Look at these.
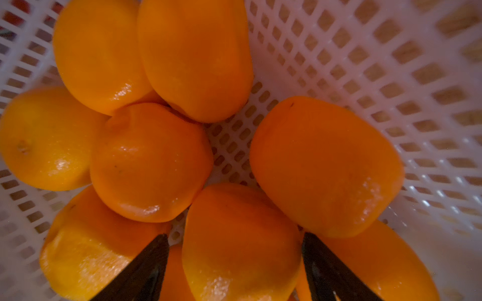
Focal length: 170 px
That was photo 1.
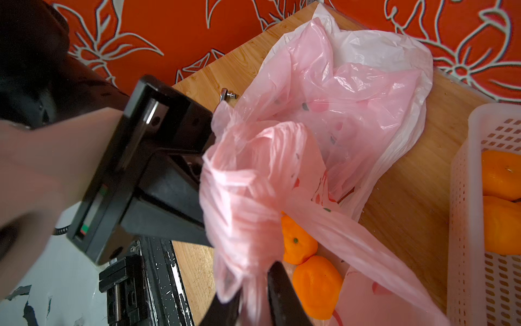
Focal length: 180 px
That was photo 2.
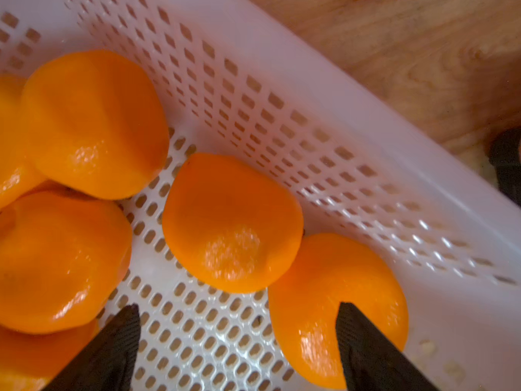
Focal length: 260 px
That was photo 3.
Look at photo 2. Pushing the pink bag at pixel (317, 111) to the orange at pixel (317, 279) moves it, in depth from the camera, closer
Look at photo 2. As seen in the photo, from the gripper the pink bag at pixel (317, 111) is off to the right.
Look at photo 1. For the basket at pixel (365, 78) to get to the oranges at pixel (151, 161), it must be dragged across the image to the left.
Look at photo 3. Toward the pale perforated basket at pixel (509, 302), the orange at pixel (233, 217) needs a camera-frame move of 11 cm right, 3 cm down and 2 cm back.
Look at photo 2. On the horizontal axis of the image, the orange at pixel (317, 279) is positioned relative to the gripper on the right.
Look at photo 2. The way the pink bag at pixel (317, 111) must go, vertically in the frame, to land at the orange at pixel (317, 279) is down.
